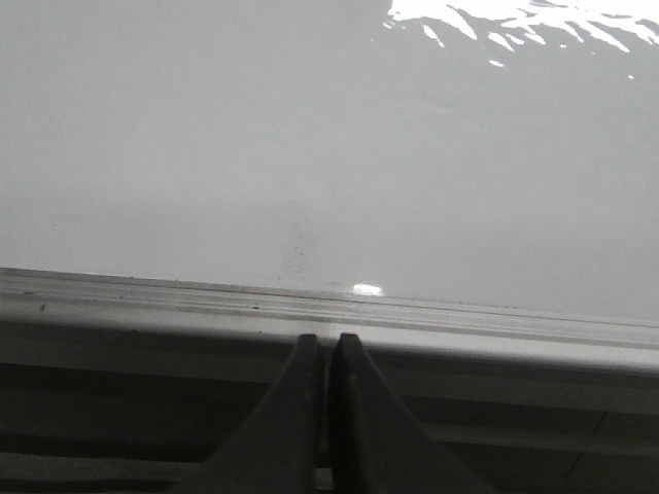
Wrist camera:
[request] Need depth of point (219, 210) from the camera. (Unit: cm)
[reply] ~20 cm.
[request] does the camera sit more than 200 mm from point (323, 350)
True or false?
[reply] False.
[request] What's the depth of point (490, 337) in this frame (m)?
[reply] ~0.19 m.
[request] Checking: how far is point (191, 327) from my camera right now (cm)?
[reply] ~19 cm.
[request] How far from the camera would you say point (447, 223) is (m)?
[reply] ~0.20 m.
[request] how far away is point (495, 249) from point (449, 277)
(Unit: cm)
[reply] ~2 cm.
